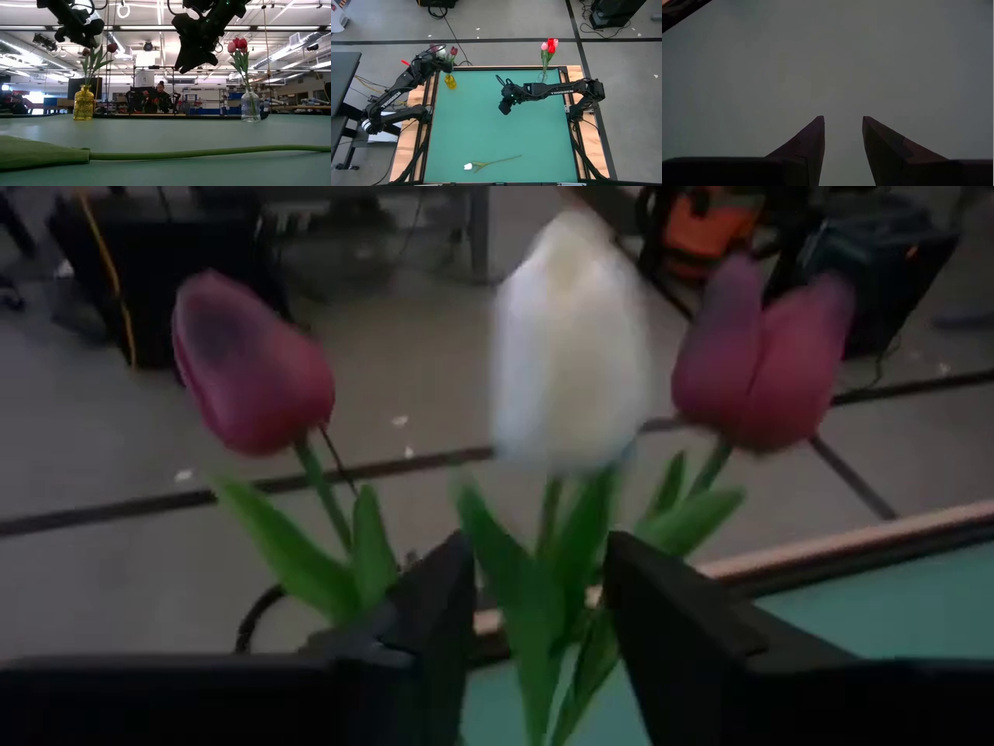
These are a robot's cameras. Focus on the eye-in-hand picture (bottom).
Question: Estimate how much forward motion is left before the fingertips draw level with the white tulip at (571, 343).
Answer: 1.8 centimetres

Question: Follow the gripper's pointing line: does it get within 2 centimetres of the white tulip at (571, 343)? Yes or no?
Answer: No

